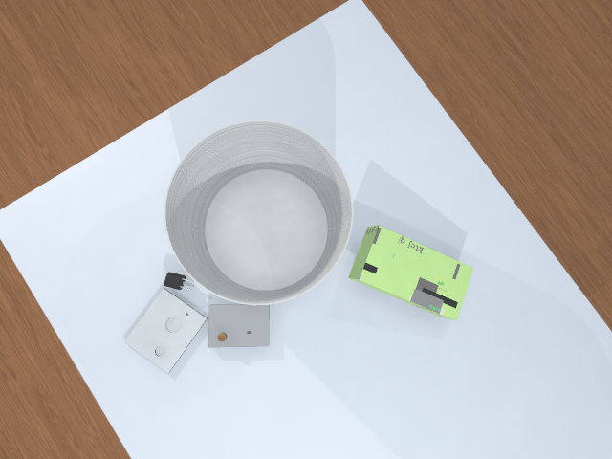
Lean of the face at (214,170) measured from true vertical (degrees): 7
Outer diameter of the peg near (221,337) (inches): 0.5
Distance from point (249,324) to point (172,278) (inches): 5.7
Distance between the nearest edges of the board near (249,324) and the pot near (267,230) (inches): 0.7
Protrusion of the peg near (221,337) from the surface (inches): 0.5
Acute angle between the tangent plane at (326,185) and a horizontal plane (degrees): 83
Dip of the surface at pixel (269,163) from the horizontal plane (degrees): 78
